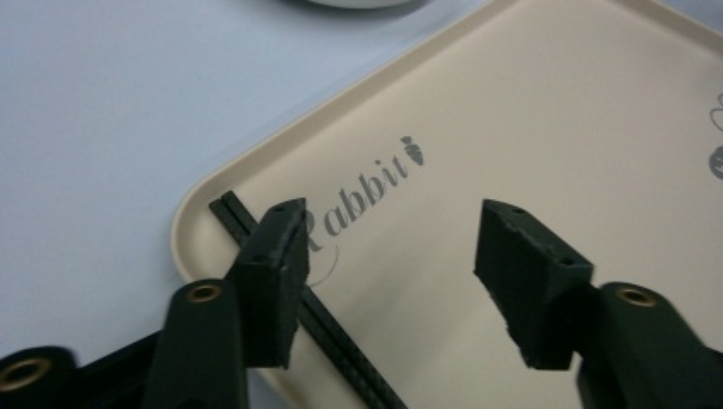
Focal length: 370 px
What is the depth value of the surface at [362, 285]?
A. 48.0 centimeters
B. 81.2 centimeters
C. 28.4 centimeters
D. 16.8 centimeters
D. 16.8 centimeters
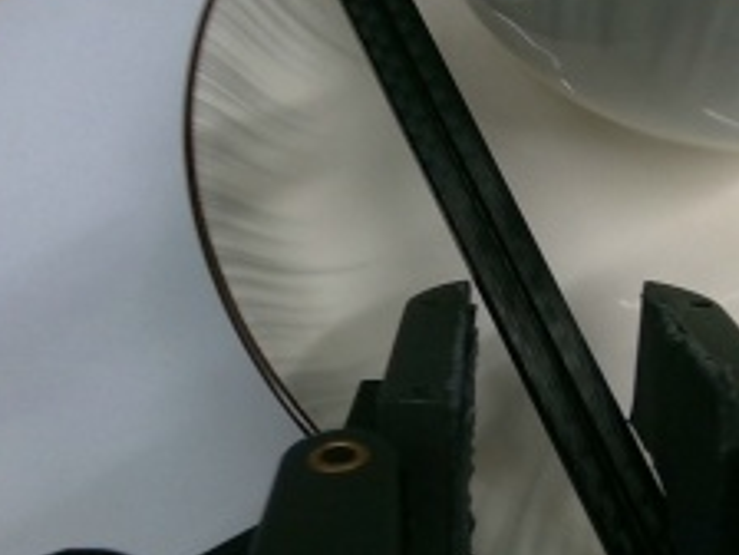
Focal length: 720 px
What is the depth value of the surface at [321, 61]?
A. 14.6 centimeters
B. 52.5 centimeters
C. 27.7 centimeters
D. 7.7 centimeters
A. 14.6 centimeters
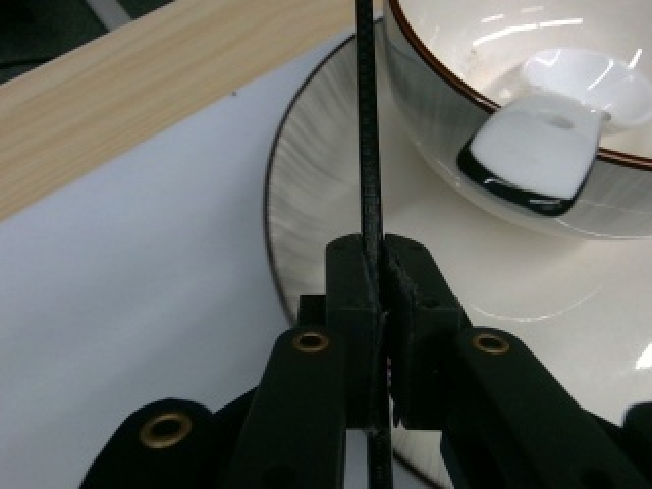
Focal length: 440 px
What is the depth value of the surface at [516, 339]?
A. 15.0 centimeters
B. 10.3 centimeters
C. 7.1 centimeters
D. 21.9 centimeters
C. 7.1 centimeters
